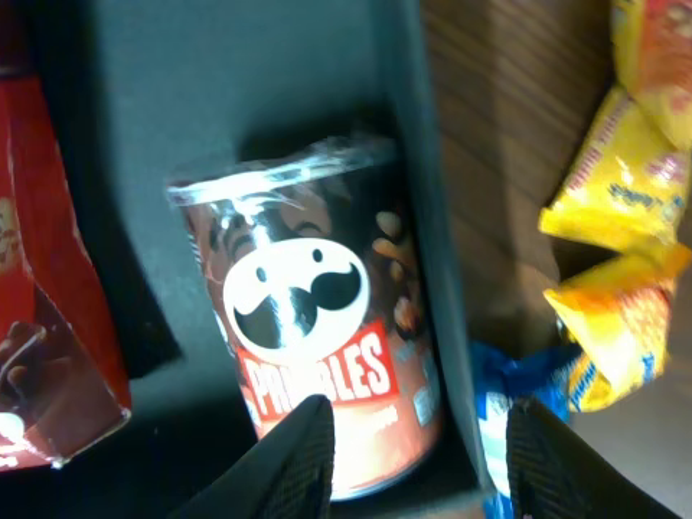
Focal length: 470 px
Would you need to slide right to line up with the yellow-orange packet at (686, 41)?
Yes.
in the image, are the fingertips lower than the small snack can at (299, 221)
Yes.
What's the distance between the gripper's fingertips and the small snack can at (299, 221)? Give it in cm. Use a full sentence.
Measured from the fingertips, the small snack can at (299, 221) is 6.1 cm away.
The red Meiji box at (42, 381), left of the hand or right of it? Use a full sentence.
Measured against the claw, the red Meiji box at (42, 381) lies left.
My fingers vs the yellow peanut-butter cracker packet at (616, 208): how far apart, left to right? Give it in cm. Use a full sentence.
The sideways correction needed to align the end effector with the yellow peanut-butter cracker packet at (616, 208) is 8.2 cm to the right.
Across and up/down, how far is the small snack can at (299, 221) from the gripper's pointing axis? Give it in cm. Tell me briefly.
Go 3.1 cm to the left and 2.9 cm up.
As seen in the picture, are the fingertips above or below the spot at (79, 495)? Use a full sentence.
The fingertips appear above the spot at (79, 495) in the picture.
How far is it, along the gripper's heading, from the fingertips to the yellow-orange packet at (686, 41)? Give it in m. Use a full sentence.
Looking down the gripper's axis, the fingertips are behind the yellow-orange packet at (686, 41) by 0.117 m.
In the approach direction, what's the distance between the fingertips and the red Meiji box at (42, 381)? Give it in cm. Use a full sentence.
The axial distance from the jaws to the red Meiji box at (42, 381) is 4.2 cm.
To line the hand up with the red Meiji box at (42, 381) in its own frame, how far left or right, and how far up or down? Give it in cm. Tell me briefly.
Shift 11.6 cm to the left and 2.4 cm down.
